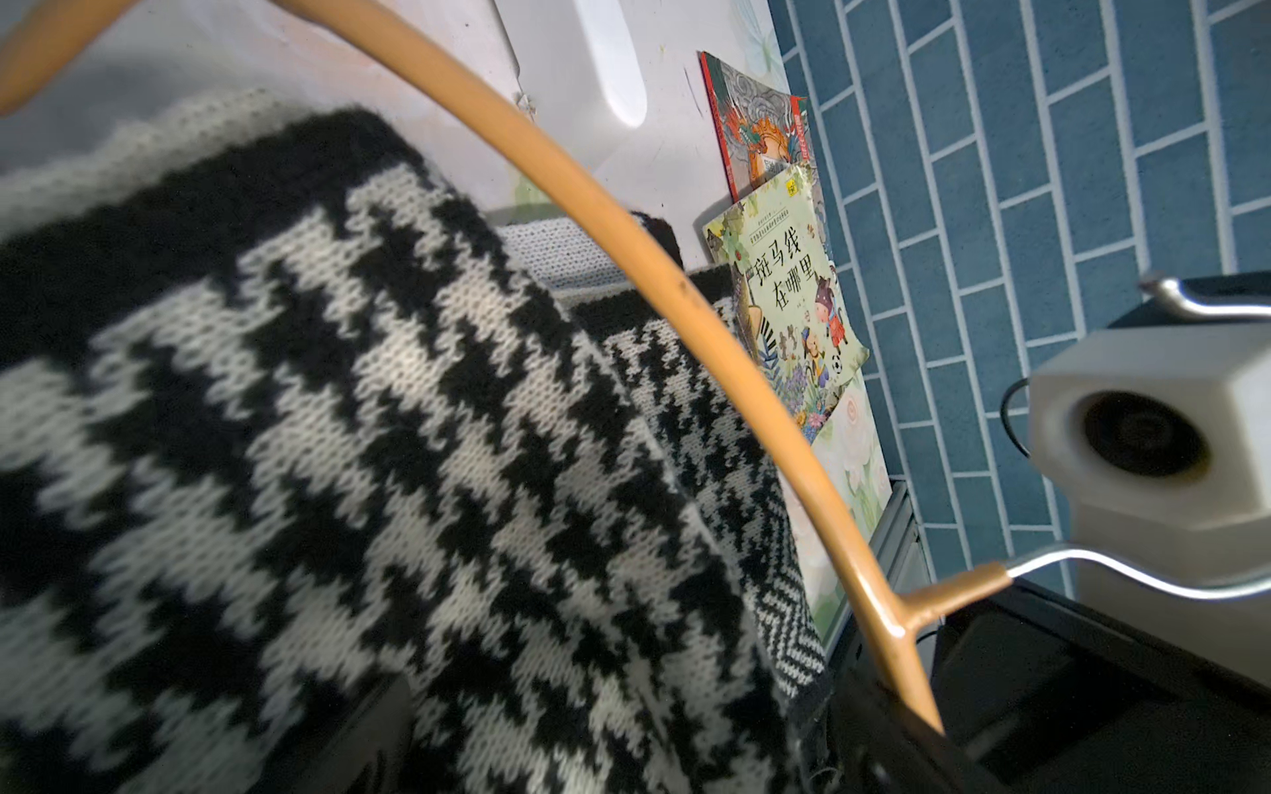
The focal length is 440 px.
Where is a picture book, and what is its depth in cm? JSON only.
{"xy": [801, 343], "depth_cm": 37.6}
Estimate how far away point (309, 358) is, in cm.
8.5
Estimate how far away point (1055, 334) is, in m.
0.419
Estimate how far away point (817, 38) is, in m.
0.461
